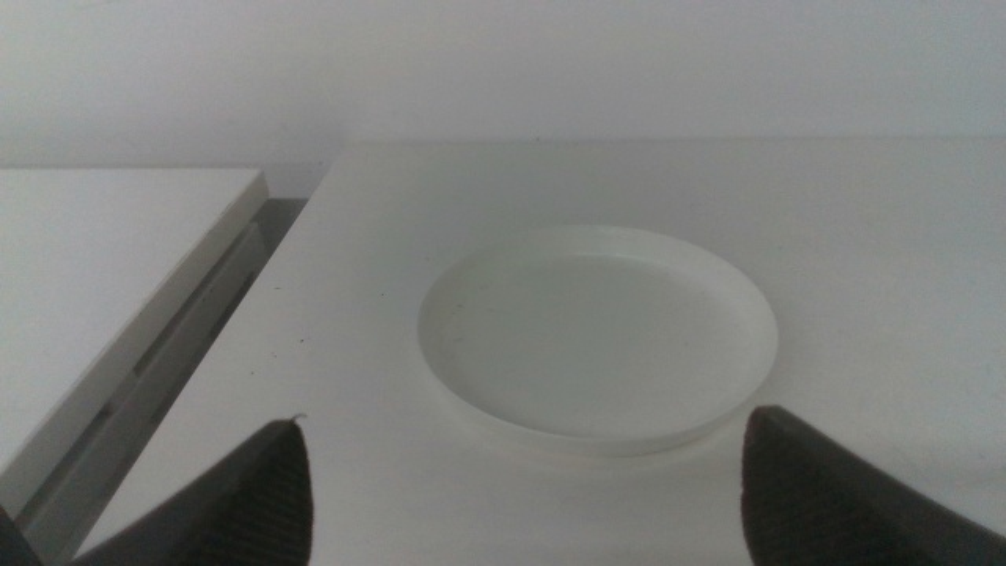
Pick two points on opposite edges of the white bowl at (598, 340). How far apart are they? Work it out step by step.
Physical size ~ 18.4 cm
Opposite edges: (434, 283), (760, 386)
Size in the image = sqrt((760 - 434)**2 + (386 - 283)**2) = 342 px
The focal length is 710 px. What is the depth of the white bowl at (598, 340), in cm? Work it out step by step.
Distance = focal length * physical size / size in the image = 710 * 18.4 / 342 = 38.2 cm
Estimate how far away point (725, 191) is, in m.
0.525
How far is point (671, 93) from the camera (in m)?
0.581
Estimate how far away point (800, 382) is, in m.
0.350
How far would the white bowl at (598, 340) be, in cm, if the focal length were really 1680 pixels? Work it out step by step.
Distance = focal length * physical size / size in the image = 1680 * 18.4 / 342 = 90.4 cm
